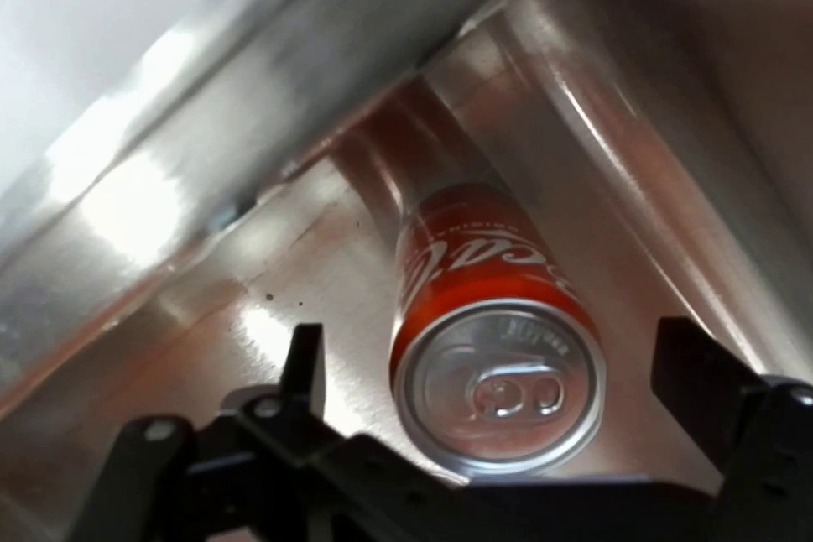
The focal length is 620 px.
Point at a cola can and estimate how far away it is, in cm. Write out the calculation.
Pixel: (497, 357)
Edges: (394, 338), (589, 316)
Size in pixels = √((589 − 394)² + (338 − 316)²) = 196 px
Real size ≈ 4.8 cm
Distance = focal length × real size ÷ size in pixels = 620 × 4.8 ÷ 196 = 15.2 cm
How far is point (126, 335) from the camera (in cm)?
26.3
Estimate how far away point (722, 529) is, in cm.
7.6
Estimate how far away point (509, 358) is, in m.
0.15
